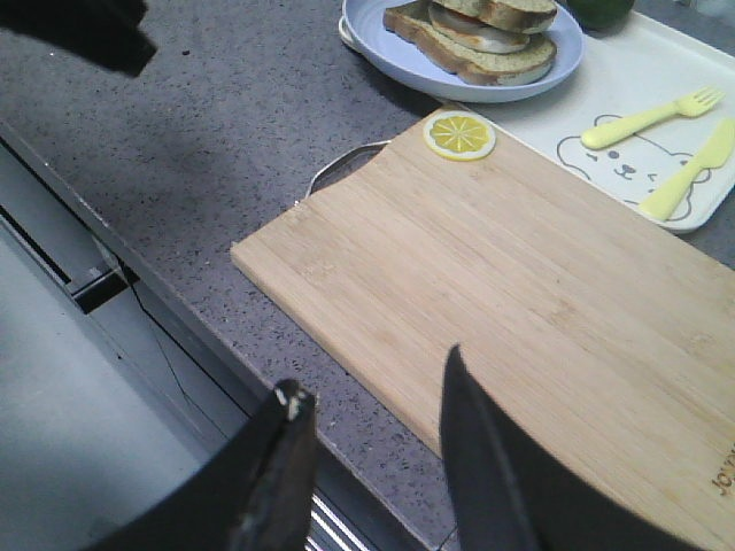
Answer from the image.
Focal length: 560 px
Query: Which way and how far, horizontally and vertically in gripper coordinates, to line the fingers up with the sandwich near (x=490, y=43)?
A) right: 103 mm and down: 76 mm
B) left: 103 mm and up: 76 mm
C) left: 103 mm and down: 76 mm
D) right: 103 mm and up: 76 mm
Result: D)
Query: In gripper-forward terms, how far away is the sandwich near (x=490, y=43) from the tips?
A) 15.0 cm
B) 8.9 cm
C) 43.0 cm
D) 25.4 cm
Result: C)
